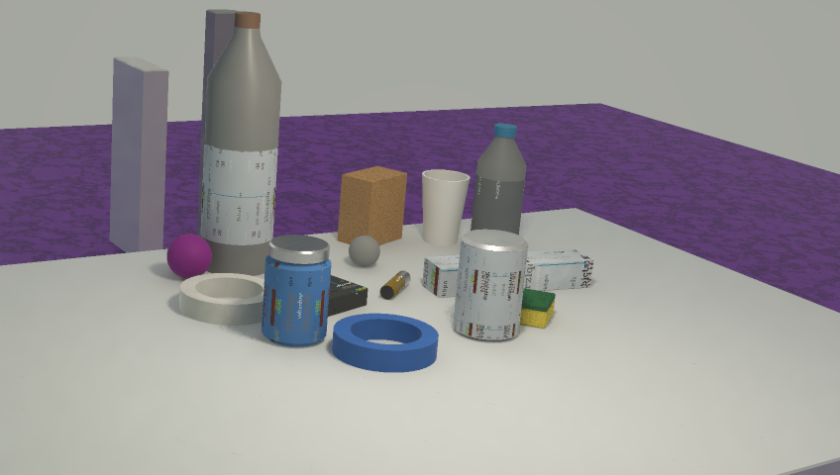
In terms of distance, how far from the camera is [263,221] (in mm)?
1611

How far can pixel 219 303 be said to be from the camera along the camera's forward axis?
1.446m

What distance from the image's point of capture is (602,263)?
1799 millimetres

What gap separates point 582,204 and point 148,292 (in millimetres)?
4109

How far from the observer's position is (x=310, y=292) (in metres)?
1.388

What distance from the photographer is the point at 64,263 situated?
160.6 cm

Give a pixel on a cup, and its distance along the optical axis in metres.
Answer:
(443,205), 1.794 metres

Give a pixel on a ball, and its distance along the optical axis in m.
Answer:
(189, 255), 1.562 m

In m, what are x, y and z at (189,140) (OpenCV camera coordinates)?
(-1.038, -0.440, 6.039)

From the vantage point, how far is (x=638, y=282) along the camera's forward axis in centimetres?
173.1

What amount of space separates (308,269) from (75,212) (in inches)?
140.59

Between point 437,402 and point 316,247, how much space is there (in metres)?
0.216

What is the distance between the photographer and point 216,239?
1605mm

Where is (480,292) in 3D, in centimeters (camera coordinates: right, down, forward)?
(6.6, 6.0, 145.3)

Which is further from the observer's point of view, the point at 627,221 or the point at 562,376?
the point at 627,221

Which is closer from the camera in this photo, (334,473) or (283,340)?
(334,473)

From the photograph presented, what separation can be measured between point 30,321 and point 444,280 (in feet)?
1.571

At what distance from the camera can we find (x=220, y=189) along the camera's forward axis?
1.586 meters

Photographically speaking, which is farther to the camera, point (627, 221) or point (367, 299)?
point (627, 221)
